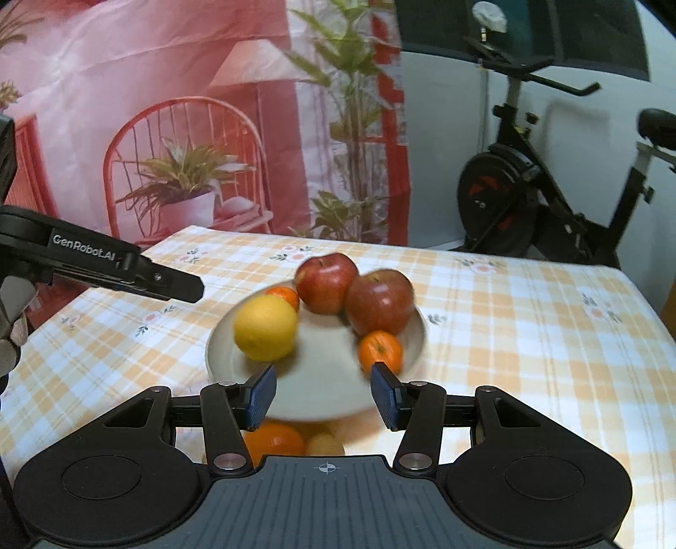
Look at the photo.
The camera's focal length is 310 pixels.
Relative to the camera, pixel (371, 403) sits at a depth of 199 millimeters.
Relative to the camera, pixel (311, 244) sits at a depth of 510 millimeters.
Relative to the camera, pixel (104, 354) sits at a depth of 309 millimeters.
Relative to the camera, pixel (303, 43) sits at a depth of 630 millimeters.
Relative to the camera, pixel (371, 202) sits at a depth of 959 millimeters.
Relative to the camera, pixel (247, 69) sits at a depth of 603 millimeters.
